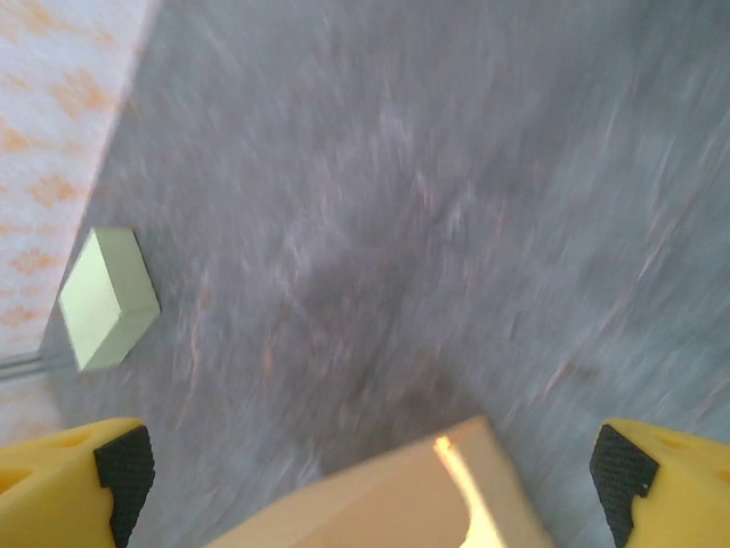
If the hand keeps moving straight where it points, how far until the fingertips are level with the pale green box at pixel (x=108, y=299)? Tell me briefly.
Estimated 32.2 cm.

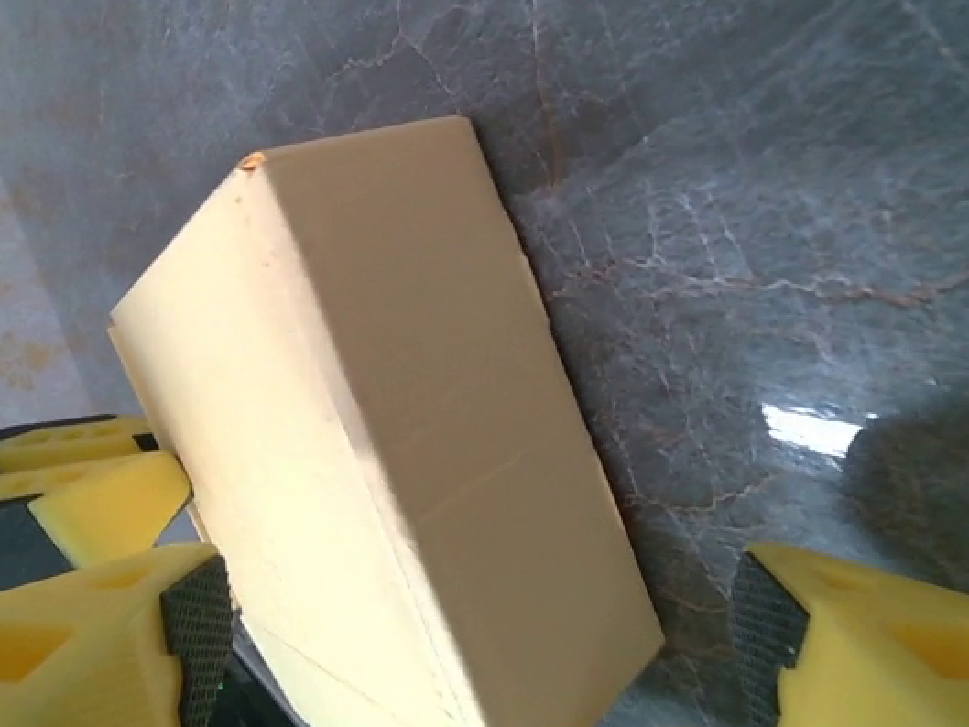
If the hand keeps moving straight where it points, how far until the fingertips are level with the paper box at pixel (x=380, y=423)? Tell me briefly.
Estimated 1.8 cm.

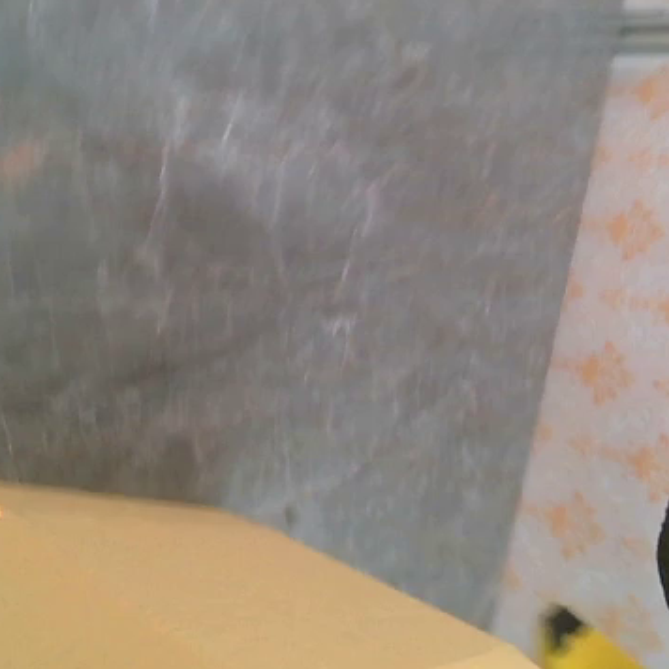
If the hand keeps moving straight where it points, how far until the fingertips are level with the box at pixel (x=175, y=596)? Tell me briefly.
Estimated 5.8 cm.

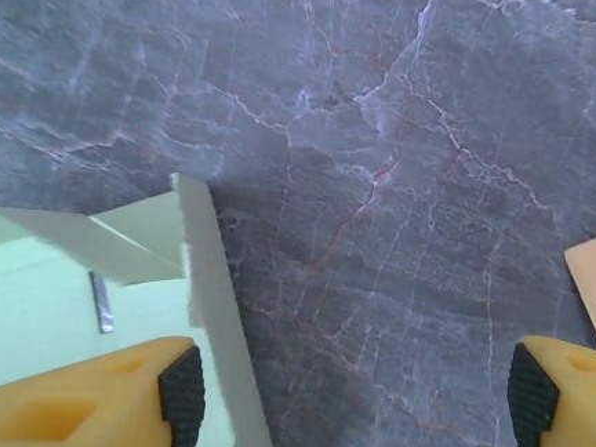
If the hand keeps moving straight where it points, how far until the fingertips are level with the green box at pixel (x=29, y=301)? Tell me briefly.
Estimated 6.8 cm.

